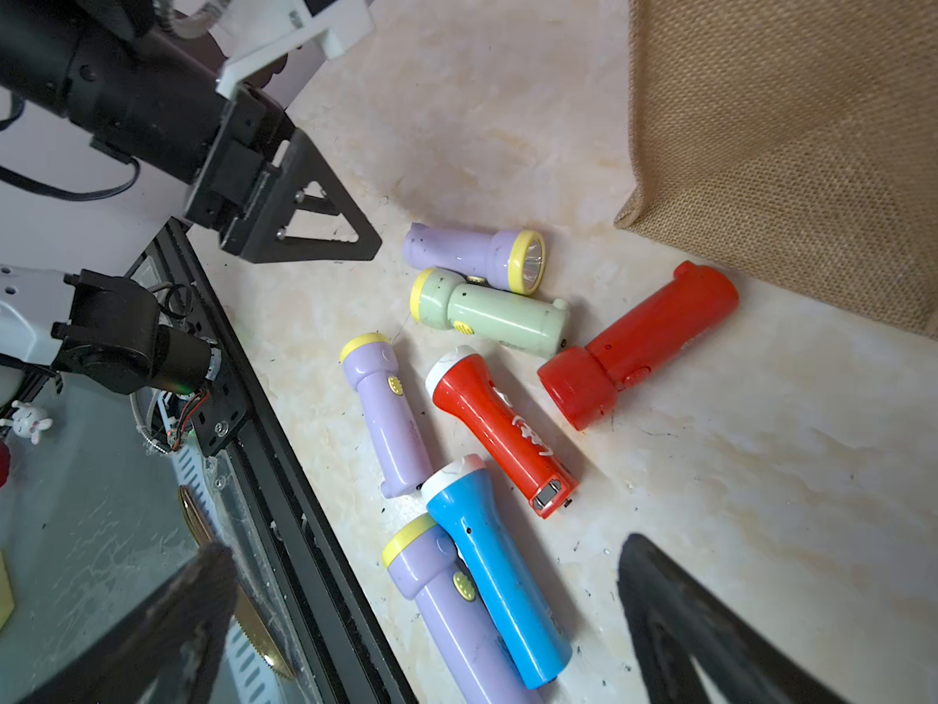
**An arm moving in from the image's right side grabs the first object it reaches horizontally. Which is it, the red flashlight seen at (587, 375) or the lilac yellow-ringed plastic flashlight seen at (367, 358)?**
the red flashlight

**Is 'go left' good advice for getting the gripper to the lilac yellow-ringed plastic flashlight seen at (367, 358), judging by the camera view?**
yes

